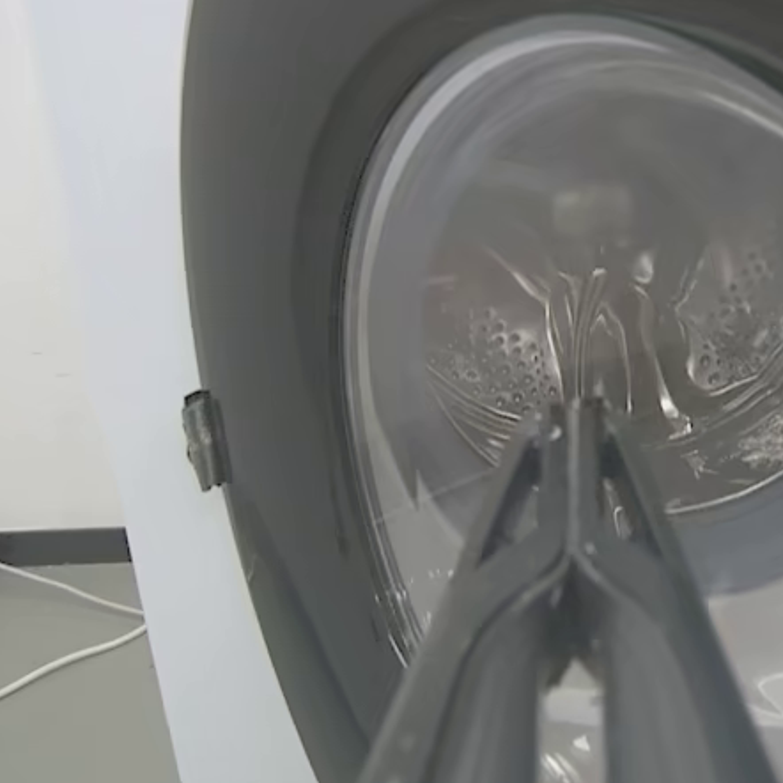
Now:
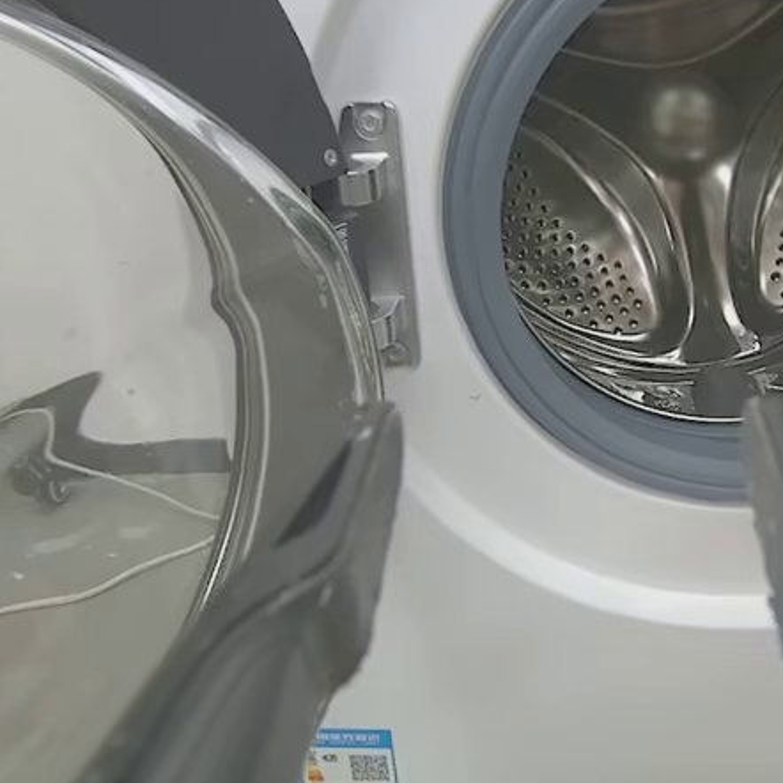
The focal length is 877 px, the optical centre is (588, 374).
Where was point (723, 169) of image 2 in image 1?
[646, 257]
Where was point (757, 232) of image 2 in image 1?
[685, 316]
